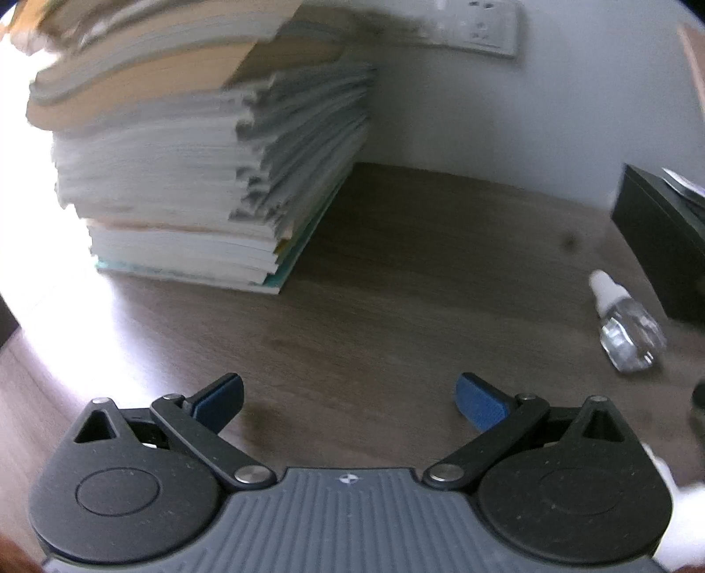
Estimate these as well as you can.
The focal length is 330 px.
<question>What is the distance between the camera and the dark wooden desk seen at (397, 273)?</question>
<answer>About 239 mm</answer>
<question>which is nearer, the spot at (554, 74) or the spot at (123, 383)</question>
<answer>The spot at (123, 383)</answer>
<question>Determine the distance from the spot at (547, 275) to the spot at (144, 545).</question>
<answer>About 286 mm</answer>
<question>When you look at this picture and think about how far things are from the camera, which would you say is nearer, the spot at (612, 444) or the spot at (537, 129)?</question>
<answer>The spot at (612, 444)</answer>
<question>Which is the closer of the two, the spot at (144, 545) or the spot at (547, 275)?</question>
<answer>The spot at (144, 545)</answer>
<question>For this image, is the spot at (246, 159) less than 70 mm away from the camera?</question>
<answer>No</answer>
